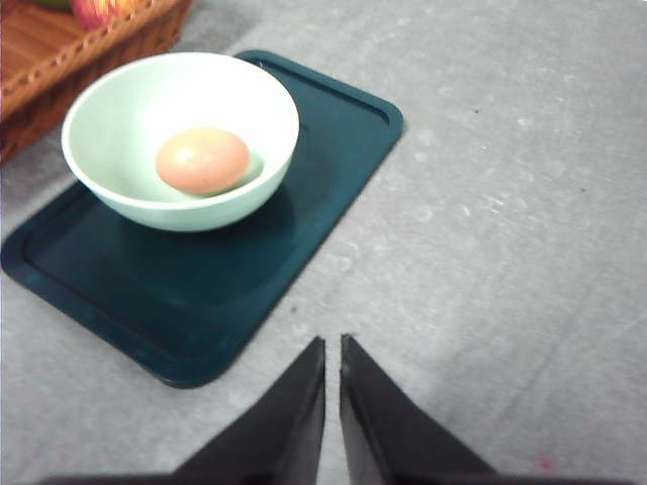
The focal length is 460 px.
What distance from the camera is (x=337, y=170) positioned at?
13.33 inches

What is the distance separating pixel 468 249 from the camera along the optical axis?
312mm

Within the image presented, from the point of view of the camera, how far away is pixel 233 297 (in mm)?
274

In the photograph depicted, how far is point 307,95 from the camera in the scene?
1.261 feet

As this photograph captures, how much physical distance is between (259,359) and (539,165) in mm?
262

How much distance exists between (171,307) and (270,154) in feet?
0.375

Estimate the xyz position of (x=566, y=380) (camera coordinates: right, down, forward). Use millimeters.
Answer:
(135, 80, 265)

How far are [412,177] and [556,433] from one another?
19.1 cm

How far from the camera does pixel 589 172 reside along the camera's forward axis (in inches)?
14.27

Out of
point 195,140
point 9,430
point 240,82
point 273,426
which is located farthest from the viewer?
point 240,82

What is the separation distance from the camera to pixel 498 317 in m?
0.284

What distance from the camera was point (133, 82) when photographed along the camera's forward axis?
299mm

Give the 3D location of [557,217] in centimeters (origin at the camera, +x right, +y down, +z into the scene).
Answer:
(16.3, -1.7, 33.3)

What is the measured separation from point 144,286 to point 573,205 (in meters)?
0.304

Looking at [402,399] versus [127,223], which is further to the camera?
[127,223]

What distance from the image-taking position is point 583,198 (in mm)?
346

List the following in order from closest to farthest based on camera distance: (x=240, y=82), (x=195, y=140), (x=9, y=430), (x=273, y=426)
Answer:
1. (x=273, y=426)
2. (x=9, y=430)
3. (x=195, y=140)
4. (x=240, y=82)

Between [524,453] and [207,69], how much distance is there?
0.991ft

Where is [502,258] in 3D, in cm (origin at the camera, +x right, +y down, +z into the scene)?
(11.5, 1.1, 31.0)

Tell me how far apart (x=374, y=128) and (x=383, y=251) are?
11.3 centimetres

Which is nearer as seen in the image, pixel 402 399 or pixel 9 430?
pixel 402 399

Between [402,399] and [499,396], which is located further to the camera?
[499,396]

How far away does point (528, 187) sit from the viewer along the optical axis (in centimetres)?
34.8
